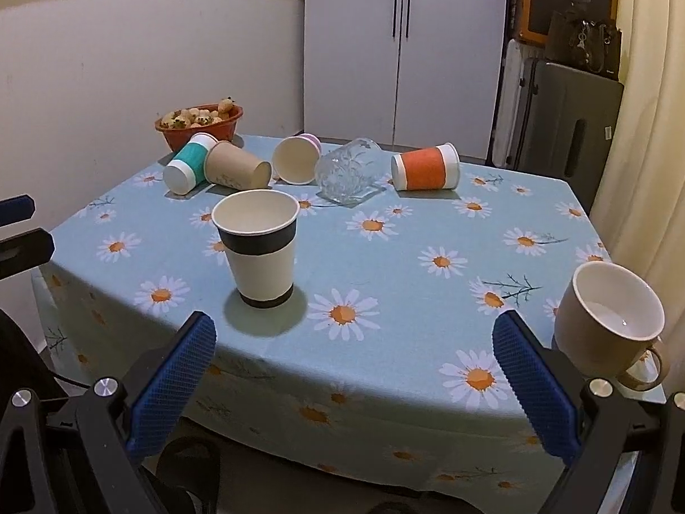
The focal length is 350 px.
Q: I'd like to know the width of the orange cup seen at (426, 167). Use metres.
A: Around 0.062 metres, I'd say.
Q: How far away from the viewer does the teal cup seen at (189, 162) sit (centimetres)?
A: The camera is 47.7 centimetres from the teal cup seen at (189, 162).
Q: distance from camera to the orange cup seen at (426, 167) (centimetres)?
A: Maybe 48.7 centimetres.
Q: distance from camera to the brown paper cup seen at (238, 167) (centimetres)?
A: Close to 47.4 centimetres.
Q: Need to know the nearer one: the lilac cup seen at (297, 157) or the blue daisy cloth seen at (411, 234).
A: The blue daisy cloth, I think.
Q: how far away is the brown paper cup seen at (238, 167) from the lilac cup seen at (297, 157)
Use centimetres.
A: Roughly 9.2 centimetres.
